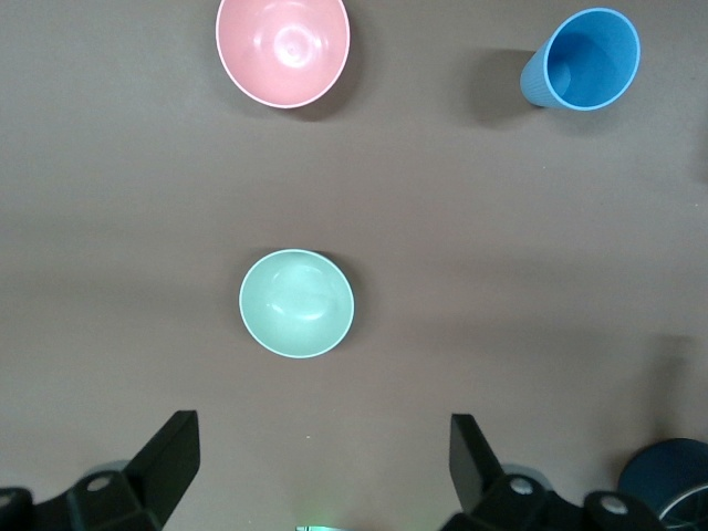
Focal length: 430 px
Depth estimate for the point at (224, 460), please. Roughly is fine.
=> 63 centimetres
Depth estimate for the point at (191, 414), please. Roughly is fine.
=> 15 centimetres
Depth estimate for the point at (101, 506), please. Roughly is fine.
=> 10 centimetres
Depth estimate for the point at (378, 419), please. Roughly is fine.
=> 60 centimetres
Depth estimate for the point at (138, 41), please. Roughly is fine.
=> 49 centimetres
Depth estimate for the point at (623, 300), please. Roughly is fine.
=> 54 centimetres
